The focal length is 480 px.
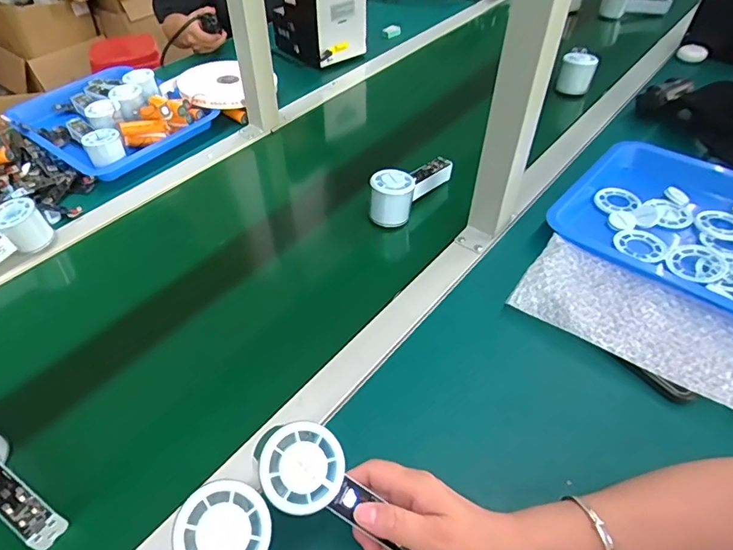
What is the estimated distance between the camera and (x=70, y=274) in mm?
673

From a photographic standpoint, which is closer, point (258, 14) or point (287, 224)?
point (258, 14)

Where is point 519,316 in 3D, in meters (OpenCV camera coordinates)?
(0.167, 0.045, 0.543)

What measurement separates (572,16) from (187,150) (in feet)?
3.340

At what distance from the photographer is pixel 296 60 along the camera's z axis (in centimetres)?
101.6

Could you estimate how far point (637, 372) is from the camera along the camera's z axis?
0.488 m

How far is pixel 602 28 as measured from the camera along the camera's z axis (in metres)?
1.214

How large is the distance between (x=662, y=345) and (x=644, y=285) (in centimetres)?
8.1

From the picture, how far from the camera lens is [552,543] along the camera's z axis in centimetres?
33.5

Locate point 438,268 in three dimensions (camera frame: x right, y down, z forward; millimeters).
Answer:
(87, -9, 596)

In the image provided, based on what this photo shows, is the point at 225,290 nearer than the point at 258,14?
No

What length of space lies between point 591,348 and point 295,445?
1.096ft

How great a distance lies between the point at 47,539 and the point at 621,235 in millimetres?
694

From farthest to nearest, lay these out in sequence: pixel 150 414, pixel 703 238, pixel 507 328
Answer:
pixel 150 414, pixel 703 238, pixel 507 328

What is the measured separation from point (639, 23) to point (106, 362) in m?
1.303

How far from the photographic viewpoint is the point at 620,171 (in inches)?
28.46

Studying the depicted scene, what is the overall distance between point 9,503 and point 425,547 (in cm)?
33.0

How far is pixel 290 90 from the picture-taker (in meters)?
0.952

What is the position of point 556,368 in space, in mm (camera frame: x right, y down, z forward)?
(202, 101, 532)

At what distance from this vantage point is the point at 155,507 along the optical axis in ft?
2.188

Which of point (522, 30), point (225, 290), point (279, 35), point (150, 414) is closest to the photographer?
point (522, 30)

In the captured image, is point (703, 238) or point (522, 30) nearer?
point (522, 30)

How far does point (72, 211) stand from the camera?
65.9cm
